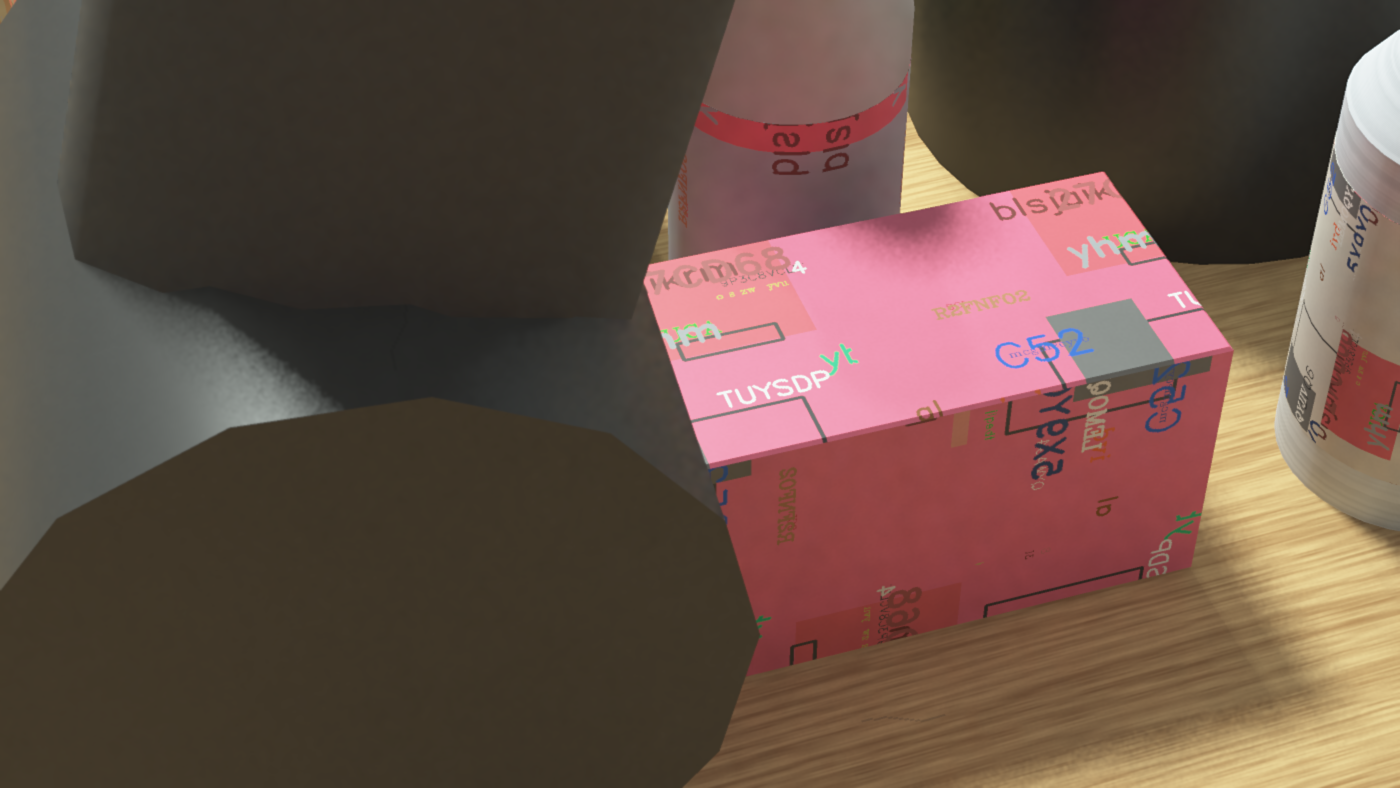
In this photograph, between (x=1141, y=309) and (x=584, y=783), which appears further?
(x=1141, y=309)

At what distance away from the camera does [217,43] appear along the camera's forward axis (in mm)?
288

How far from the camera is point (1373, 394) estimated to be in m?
0.581

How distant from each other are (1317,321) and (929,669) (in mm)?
126

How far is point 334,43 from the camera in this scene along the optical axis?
28.3 centimetres

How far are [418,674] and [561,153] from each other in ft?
0.244

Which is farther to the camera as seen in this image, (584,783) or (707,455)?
(707,455)

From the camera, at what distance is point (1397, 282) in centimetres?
55.9

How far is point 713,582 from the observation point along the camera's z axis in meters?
0.327

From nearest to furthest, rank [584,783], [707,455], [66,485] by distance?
1. [66,485]
2. [584,783]
3. [707,455]

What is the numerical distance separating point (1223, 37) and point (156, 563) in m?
0.397

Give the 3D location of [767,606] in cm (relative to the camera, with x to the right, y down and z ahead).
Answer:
(1.5, 4.8, 55.4)

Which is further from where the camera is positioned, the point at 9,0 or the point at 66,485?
the point at 9,0

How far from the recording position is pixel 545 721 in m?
0.338

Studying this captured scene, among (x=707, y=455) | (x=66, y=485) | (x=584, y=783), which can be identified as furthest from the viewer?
(x=707, y=455)

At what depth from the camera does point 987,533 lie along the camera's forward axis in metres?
0.561

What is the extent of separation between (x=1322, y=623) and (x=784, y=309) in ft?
0.491

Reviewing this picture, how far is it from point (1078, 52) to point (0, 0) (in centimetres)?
27.4

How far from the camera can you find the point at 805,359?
0.543 m

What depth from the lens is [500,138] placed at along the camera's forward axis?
0.292 meters

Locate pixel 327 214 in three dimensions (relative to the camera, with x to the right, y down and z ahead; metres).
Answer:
(-0.045, -0.022, 0.296)

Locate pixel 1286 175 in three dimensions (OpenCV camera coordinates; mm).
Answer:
(157, -58, 659)

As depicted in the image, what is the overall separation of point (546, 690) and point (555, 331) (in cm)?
5.1
